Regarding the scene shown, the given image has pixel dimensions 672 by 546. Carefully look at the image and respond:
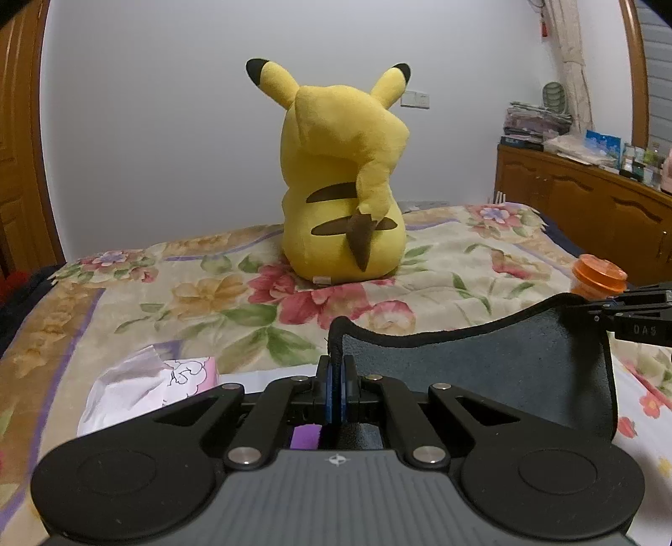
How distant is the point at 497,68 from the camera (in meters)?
1.339

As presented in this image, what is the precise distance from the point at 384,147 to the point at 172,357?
1.469ft

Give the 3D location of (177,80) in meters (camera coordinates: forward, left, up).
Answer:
(1.047, 0.746, 0.966)

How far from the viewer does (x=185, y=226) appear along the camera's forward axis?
55.23 inches

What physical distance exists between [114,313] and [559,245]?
111.4cm

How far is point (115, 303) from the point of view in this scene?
0.473 metres

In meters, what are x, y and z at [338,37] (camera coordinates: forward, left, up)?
(1.138, 0.004, 1.221)

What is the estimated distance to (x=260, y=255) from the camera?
2.167 ft

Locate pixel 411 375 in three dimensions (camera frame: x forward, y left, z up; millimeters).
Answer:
(190, -46, -53)

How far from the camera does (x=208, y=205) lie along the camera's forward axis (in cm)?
139.0

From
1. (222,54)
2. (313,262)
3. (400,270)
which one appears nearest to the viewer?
(313,262)

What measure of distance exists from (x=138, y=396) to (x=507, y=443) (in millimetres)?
262

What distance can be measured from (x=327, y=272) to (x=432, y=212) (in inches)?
19.50

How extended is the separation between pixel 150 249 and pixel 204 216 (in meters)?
0.782

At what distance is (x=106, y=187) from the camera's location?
1.178 m

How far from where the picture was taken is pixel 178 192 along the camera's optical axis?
51.81 inches

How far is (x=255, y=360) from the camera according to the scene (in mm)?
391

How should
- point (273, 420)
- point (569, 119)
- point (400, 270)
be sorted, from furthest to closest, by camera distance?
point (569, 119) → point (400, 270) → point (273, 420)

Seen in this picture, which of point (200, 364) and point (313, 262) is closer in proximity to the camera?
point (200, 364)

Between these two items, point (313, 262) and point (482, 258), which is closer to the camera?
point (313, 262)

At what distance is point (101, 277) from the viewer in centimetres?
53.8

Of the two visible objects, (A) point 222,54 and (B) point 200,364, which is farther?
(A) point 222,54

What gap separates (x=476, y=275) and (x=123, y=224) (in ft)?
5.170
